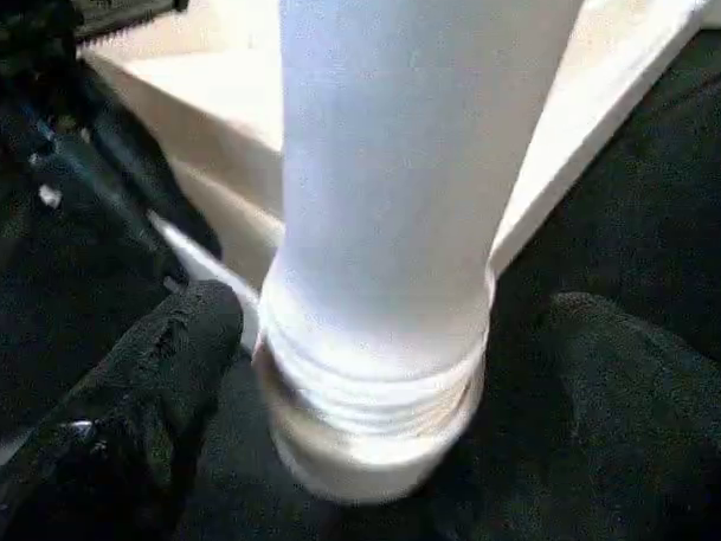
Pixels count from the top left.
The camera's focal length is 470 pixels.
Work out how far the surface at <645, 403> is from the camera's viewpoint. Give it in cm. Leave out the unit. -> 6.4
is the surface at <103, 190> further away than 7 centimeters from cam -> yes
how far away is the surface at <558, 282> from the camera in this shot
Give it in cm. Leave out the unit. -> 18.0
Of the surface at <217, 333> and the surface at <236, 258>, which is a longer way from the camera? -> surface at <236, 258>
How far are the surface at <645, 403> and the surface at <236, 258> from each other (cm)? Leave out the unit. -> 14.7
How far from the camera would you say the surface at <116, 159> is (cm)? Leave out the unit. -> 13.9
